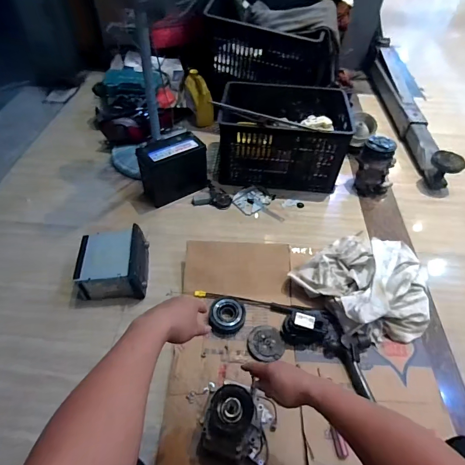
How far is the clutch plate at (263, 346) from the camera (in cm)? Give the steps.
Edges: (246, 343), (285, 344)
Physical size ≈ 10.6 cm
Size in the image = √((285 - 246)² + (344 - 343)²) = 39 px
Focal length ≈ 330 px
Distance from the camera = focal length · physical size / size in the image = 330 · 10.6 / 39 = 89.7 cm
